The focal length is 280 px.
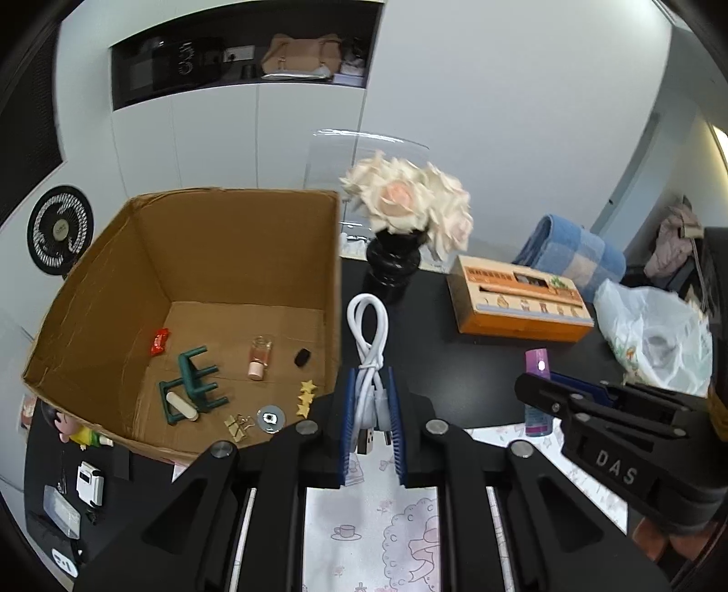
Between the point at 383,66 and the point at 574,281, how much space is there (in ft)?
3.295

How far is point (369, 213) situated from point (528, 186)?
117.2cm

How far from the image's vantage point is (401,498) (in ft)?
0.942

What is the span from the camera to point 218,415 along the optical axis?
30.0cm

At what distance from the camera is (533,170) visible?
3.449ft

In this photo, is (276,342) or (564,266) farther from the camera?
(564,266)

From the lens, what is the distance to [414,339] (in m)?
0.453

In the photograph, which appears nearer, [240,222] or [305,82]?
[240,222]

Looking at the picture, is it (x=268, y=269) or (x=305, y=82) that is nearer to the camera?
(x=268, y=269)

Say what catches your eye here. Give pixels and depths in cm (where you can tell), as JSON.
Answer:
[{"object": "coiled white USB cable", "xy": [370, 337]}, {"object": "black table", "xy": [478, 360], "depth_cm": 44.5}, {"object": "red wrapper", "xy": [159, 342], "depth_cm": 32.7}, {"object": "purple-capped bottle", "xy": [538, 422]}, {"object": "small pink bottle", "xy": [260, 358], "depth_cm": 35.6}, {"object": "green stool", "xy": [194, 385], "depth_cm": 26.7}]

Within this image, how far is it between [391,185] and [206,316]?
33.6cm

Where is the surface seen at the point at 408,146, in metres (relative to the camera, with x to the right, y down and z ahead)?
(0.137, -0.545, 0.873)

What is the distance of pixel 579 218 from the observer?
1.216m

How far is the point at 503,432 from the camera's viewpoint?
1.191ft

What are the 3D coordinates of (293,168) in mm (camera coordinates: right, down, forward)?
(-322, -562, 1060)

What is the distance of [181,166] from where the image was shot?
38.08 inches

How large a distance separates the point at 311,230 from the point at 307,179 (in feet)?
2.247

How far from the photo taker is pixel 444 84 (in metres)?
0.795
